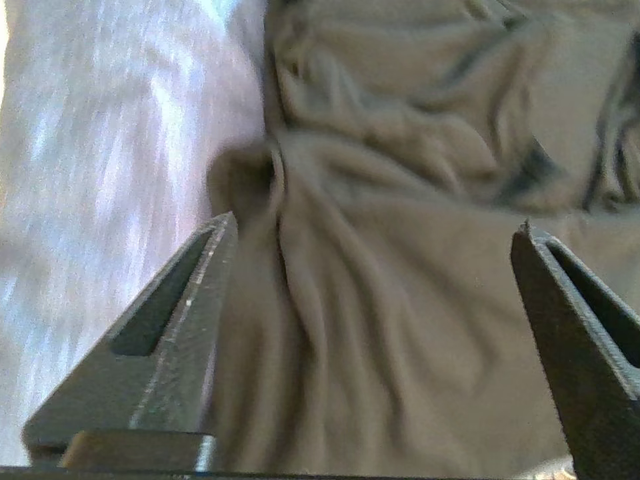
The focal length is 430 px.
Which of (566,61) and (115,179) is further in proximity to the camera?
(566,61)

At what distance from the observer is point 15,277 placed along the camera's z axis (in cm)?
20.1

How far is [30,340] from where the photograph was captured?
0.642 feet

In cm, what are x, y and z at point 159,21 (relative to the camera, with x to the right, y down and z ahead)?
(-7.1, -9.7, 19.7)

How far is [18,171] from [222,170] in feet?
0.295

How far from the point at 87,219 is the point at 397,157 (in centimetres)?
16.3

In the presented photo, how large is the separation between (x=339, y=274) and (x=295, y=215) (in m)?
0.038

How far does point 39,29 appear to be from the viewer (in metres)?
0.197

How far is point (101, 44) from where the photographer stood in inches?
7.73

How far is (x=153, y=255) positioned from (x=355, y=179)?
11.0 centimetres

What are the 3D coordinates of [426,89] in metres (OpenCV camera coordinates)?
(0.064, -0.090, 0.257)

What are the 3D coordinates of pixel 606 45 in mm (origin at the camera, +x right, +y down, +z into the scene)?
(232, -158, 340)

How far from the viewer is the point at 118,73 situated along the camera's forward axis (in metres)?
0.198

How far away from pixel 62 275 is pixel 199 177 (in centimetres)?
7.5

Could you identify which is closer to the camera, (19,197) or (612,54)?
(19,197)

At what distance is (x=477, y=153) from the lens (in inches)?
11.01

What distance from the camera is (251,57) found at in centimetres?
21.5

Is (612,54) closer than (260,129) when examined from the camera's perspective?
No

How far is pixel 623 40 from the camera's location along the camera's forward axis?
349 millimetres

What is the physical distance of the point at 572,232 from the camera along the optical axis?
33.0 centimetres

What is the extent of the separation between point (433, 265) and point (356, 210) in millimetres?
62
